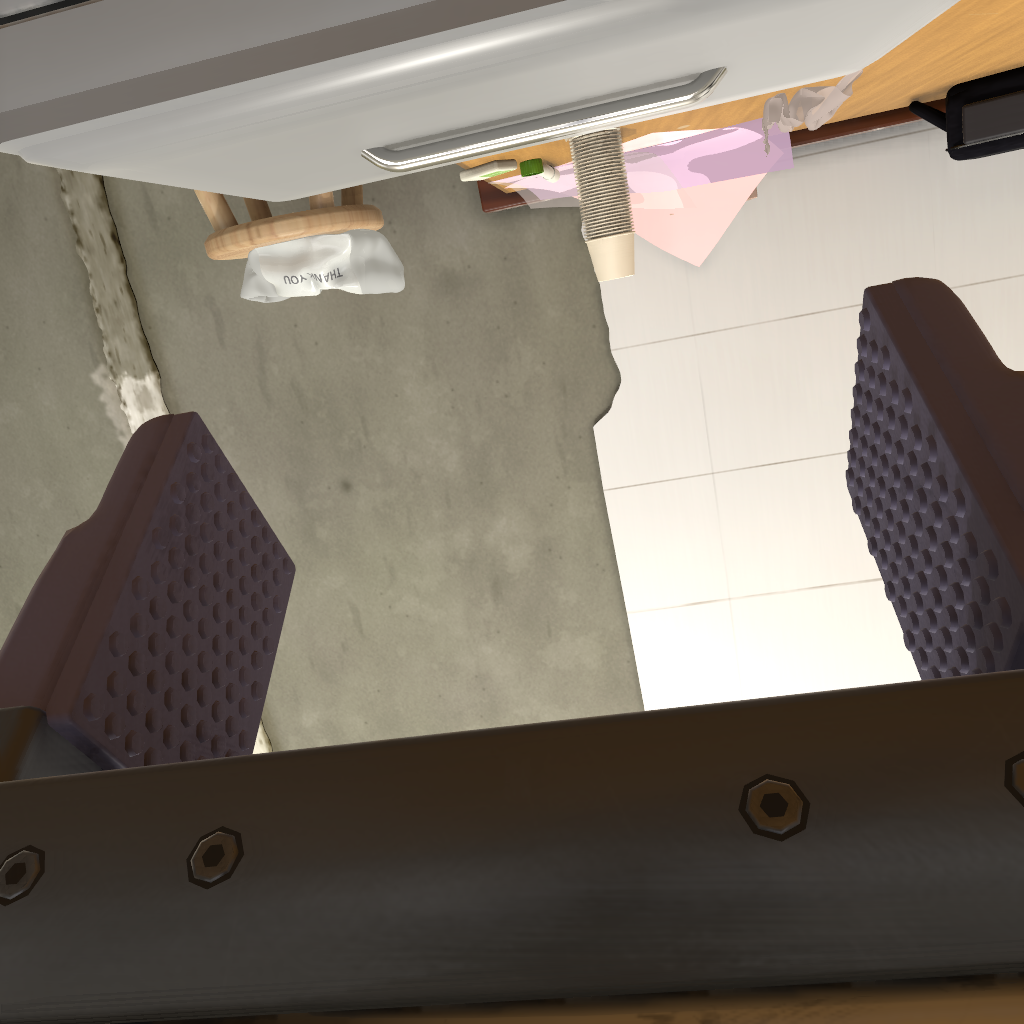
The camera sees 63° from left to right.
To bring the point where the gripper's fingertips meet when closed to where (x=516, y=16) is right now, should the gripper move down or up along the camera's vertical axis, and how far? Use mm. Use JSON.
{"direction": "up", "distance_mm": 92}

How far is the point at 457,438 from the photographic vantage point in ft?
5.190

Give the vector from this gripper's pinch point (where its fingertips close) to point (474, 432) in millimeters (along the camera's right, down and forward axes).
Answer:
(-74, -139, 1444)

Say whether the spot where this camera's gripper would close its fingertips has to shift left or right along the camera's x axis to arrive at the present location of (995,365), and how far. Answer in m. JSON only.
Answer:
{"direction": "right", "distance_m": 0.051}

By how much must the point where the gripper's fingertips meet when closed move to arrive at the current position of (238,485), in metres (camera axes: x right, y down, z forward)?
(-0.047, 0.006, 0.002)

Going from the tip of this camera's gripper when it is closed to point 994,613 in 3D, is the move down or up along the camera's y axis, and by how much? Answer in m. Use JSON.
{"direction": "down", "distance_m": 0.020}

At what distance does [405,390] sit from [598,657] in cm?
64.8

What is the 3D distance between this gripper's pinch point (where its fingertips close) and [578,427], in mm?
1432

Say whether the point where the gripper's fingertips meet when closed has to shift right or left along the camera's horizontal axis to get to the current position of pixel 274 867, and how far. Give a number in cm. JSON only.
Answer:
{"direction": "left", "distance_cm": 2.2}

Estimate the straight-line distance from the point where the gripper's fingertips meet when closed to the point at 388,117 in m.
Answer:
0.132

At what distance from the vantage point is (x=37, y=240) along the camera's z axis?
1560 mm

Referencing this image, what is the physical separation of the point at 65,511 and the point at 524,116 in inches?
68.15

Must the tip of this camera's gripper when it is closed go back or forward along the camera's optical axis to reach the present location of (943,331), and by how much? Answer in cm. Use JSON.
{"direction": "back", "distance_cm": 3.2}

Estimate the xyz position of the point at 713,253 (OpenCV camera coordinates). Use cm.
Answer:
(34.3, -44.0, 142.8)

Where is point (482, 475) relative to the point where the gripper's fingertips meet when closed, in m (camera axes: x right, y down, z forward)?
(-0.060, -0.060, 1.467)

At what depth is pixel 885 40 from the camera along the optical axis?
250mm

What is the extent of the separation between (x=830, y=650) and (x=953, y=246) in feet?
2.459

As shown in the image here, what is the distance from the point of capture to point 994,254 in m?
1.381

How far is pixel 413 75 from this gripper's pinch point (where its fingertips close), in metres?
0.106

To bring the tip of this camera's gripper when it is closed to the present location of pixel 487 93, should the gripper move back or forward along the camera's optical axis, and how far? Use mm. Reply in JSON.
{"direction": "forward", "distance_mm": 82}
